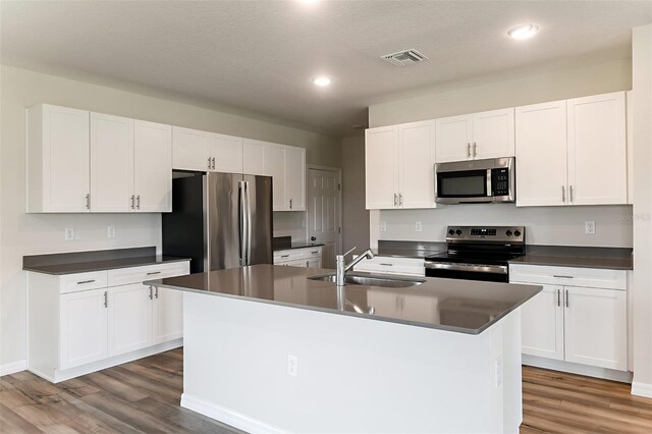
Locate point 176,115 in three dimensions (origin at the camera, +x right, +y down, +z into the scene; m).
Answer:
(-1.67, -1.13, 4.88)

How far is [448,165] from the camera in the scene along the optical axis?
4.26 metres

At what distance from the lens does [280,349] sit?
2.48 m

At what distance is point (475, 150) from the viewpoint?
13.7 feet

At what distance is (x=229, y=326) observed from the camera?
2.72 metres

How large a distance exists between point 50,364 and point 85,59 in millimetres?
2460

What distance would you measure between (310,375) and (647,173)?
8.79 feet

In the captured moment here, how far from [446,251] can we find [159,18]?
11.1ft

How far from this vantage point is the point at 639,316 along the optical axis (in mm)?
3082

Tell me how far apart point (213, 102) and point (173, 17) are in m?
2.13

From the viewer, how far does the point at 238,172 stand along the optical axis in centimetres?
521

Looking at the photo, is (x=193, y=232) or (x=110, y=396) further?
(x=193, y=232)

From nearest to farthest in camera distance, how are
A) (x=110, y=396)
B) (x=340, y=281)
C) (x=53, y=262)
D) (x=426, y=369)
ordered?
(x=426, y=369), (x=340, y=281), (x=110, y=396), (x=53, y=262)

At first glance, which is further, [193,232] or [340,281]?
[193,232]

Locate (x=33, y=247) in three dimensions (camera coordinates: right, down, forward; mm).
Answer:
(-2532, 260, 3766)

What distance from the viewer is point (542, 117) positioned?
3779mm

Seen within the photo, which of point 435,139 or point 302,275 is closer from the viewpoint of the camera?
point 302,275

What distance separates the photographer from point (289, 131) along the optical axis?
633 centimetres

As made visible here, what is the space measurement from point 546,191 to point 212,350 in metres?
3.02

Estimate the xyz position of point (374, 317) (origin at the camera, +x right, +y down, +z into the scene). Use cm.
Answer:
(20, 41, 179)

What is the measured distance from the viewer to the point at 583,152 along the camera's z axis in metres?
3.58

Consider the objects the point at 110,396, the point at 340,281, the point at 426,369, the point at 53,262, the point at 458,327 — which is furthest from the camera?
the point at 53,262

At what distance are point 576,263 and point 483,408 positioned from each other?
6.89 feet
